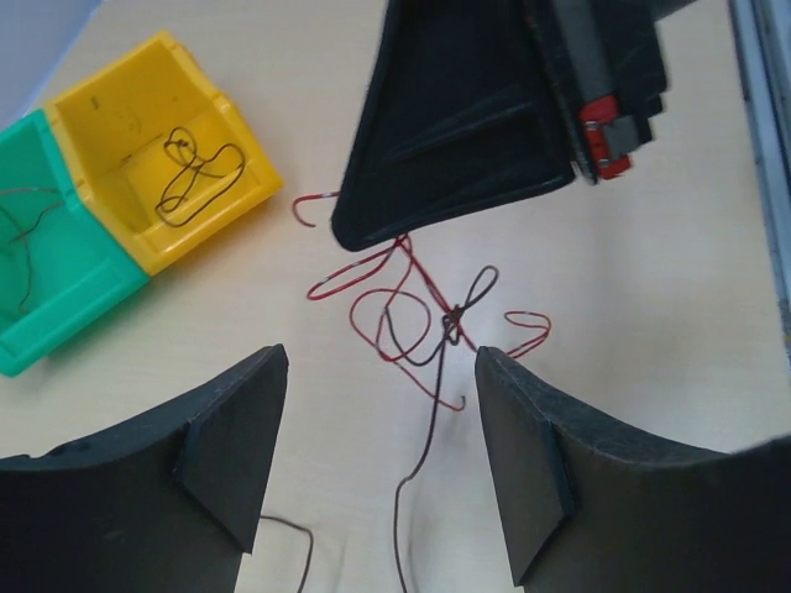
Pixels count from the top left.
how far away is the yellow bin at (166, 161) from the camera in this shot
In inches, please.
About 17.1 inches from the camera.
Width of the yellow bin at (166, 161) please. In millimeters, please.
My estimate is 119 millimeters.
